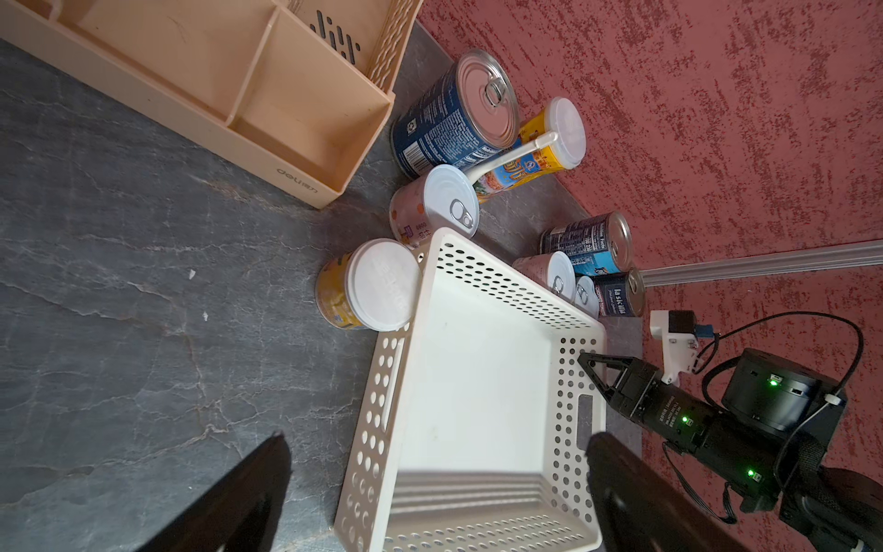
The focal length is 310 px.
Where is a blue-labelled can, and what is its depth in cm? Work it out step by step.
Location: (458, 125)
Edges: (426, 92), (490, 157)
Apparent size = √((490 − 426)² + (157 − 92)²) = 91 px
Real size ≈ 8.5 cm
Distance = focal length × real size ÷ apparent size = 310 × 8.5 ÷ 91 = 29.0 cm
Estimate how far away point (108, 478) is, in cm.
18.3
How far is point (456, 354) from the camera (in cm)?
36.8
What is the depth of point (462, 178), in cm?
32.6
